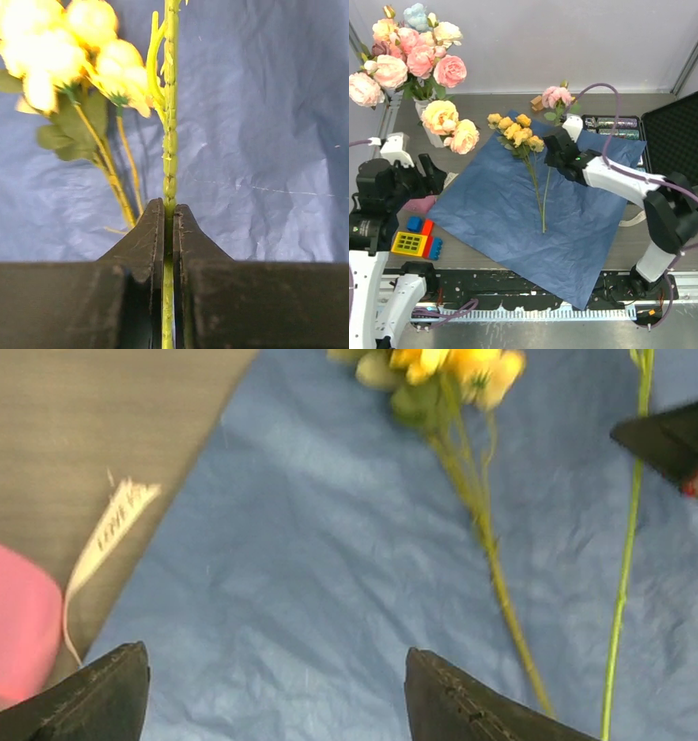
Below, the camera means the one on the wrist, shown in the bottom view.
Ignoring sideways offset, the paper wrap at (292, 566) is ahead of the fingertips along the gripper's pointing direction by 204 mm.
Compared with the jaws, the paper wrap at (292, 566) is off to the right.
